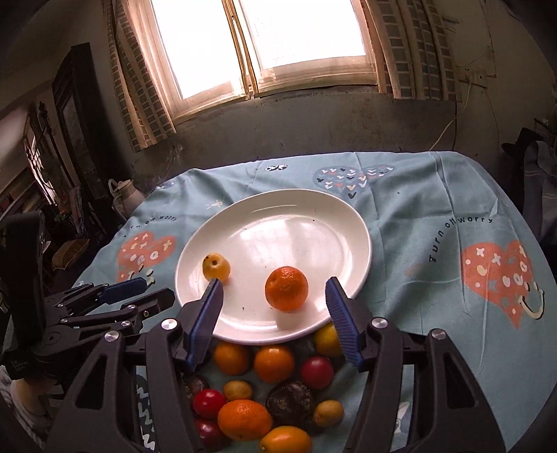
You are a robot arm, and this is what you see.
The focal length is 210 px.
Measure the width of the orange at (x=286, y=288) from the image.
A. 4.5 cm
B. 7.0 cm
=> A.
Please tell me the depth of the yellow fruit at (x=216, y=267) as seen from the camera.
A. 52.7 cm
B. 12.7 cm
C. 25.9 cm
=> C.
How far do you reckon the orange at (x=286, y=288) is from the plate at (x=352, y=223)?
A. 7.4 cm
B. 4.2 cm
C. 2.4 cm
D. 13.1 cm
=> D.
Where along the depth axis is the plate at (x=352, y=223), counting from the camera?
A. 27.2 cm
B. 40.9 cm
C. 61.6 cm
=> A.
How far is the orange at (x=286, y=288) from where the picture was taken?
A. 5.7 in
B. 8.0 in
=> B.
